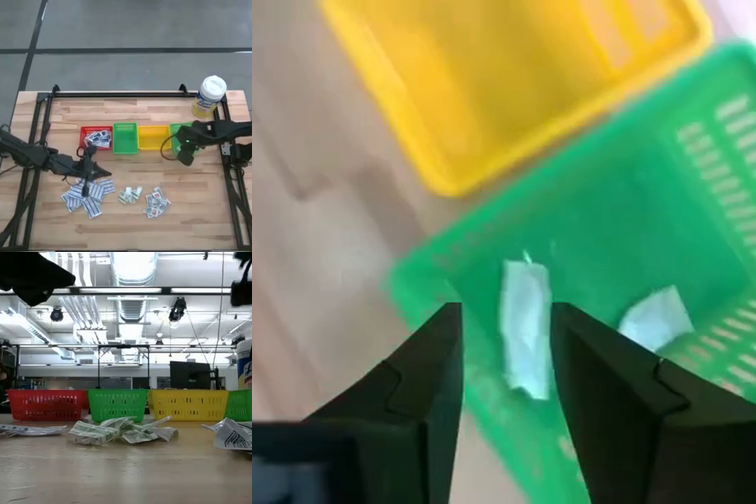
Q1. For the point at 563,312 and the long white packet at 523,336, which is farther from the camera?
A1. the long white packet at 523,336

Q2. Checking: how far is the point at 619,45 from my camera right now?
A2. around 198 mm

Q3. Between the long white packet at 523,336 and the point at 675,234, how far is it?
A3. around 85 mm

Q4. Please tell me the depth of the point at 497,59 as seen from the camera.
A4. around 208 mm

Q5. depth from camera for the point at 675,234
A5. around 216 mm

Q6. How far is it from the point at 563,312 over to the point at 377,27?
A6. around 168 mm

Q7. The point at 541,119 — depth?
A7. around 209 mm

